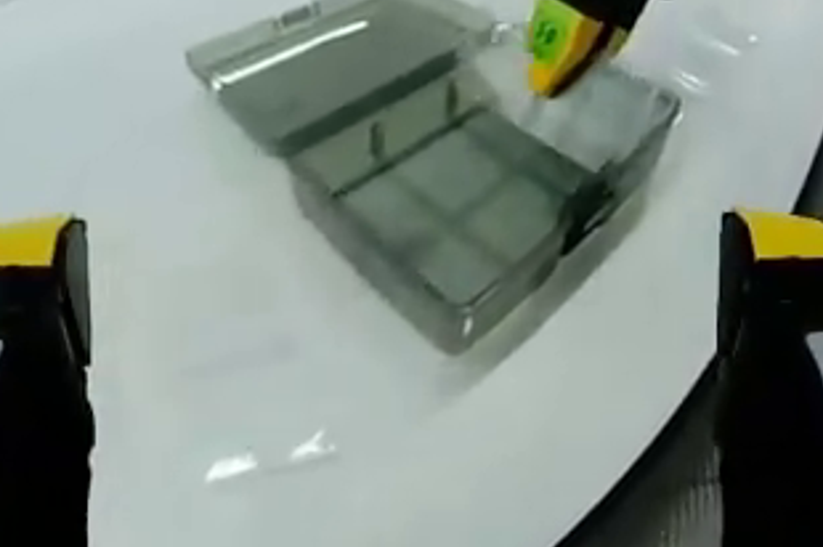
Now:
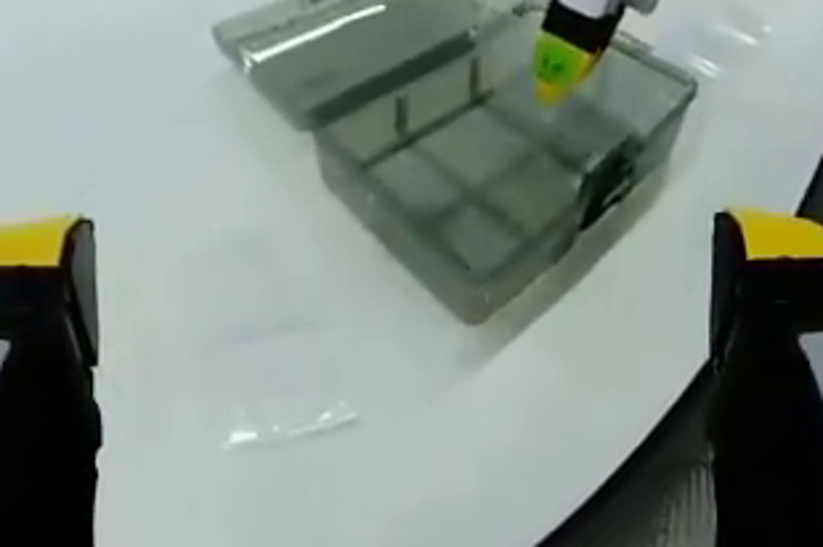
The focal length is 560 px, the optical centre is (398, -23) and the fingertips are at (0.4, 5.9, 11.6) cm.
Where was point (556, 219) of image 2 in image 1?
[535, 247]
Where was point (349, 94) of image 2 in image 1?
[323, 121]
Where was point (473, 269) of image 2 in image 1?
[451, 301]
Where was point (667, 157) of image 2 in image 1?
[650, 176]
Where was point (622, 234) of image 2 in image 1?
[606, 256]
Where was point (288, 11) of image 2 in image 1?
[262, 34]
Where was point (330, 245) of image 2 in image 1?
[307, 275]
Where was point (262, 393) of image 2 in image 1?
[245, 423]
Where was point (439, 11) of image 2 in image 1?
[414, 33]
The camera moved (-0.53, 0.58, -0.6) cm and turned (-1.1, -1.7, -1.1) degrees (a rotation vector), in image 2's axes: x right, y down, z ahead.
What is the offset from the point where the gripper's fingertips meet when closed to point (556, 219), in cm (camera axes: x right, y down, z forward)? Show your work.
In image 1: (535, 247)
Lens distortion: too large to triangulate
Depth by eye ≈ 18.9 cm
Right of the camera ≈ 5.9 cm
Down from the camera ≈ 9.0 cm
Offset = (right, down, depth) - fingertips = (5.9, 9.0, 18.9) - (0.4, 5.9, 11.6) = (5.5, 3.1, 7.3) cm
Between the fingers? no
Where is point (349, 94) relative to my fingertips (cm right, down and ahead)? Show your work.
In image 1: (323, 121)
Lens distortion: too large to triangulate
Depth by eye ≈ 26.1 cm
Right of the camera ≈ -2.4 cm
Down from the camera ≈ 5.6 cm
Offset = (right, down, depth) - fingertips = (-2.4, 5.6, 26.1) - (0.4, 5.9, 11.6) = (-2.8, -0.3, 14.5) cm
Between the fingers? no
